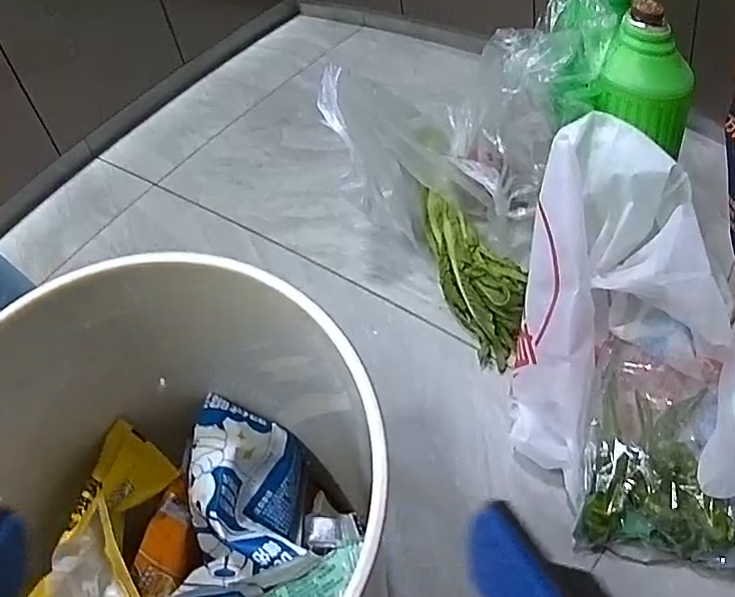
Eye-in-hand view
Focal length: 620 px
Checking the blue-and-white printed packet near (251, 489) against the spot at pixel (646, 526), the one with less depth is the blue-and-white printed packet near (251, 489).
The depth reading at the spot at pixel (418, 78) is 115.1 cm.
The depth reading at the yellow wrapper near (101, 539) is 25.7 cm.
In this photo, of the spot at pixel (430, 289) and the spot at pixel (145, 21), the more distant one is the spot at pixel (145, 21).
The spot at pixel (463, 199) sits 81.4 cm from the camera.
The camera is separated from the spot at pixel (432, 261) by 85.6 cm.
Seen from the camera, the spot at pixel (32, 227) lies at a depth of 100.7 cm.
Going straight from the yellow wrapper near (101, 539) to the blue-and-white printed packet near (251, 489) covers 7.8 cm.
